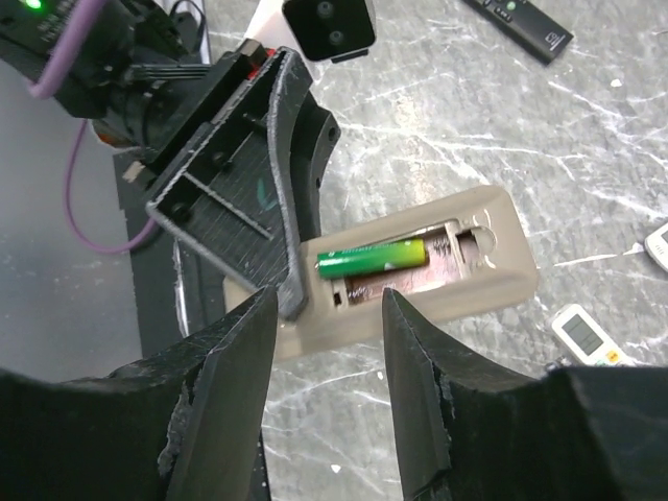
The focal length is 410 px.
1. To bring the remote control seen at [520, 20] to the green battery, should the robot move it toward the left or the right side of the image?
left
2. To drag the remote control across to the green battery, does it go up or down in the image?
down
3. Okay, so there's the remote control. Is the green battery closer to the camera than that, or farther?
closer
